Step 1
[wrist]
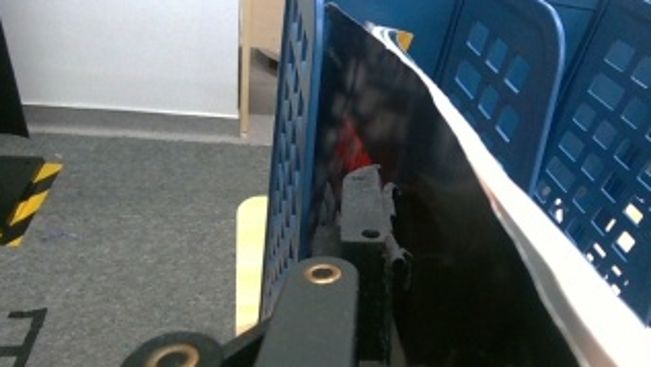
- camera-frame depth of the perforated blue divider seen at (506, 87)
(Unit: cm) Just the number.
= 17.4
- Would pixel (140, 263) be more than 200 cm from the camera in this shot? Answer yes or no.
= no
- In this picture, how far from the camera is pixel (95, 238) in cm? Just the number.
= 115.8
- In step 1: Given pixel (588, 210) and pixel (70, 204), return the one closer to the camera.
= pixel (588, 210)
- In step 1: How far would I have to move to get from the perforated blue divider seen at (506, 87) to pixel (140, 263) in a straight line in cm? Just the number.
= 110.3
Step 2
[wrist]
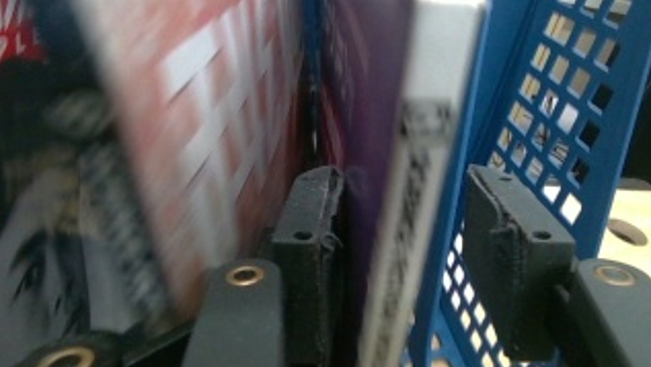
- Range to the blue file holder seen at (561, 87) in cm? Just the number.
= 22.9
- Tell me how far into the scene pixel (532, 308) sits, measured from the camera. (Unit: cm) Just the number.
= 7.6
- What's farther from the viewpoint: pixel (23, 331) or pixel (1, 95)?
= pixel (23, 331)
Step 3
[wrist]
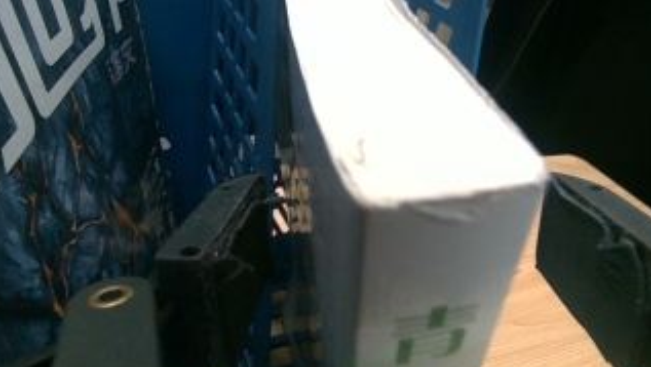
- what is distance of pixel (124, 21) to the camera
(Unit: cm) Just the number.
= 17.6
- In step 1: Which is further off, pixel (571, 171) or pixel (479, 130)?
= pixel (571, 171)
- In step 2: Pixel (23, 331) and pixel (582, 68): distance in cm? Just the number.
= 27.0
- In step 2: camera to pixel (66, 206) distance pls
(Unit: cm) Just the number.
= 20.2
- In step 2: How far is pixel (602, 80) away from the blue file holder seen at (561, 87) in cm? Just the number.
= 2.7
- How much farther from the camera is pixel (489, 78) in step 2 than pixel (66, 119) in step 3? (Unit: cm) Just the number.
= 14.6
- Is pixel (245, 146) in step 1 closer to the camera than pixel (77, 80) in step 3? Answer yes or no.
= no
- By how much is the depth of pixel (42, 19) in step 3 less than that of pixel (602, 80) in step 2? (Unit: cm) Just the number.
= 8.4
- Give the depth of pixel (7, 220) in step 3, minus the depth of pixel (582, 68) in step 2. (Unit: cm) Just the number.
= -12.0
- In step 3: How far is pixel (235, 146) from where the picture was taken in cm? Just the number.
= 19.3
